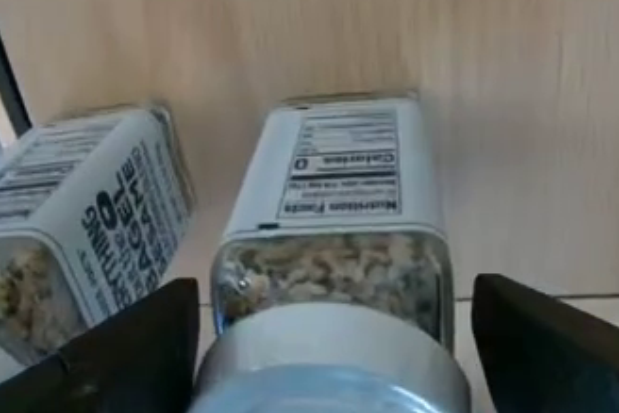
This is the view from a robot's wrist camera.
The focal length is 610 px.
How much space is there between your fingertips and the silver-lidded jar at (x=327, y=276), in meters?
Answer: 0.008 m
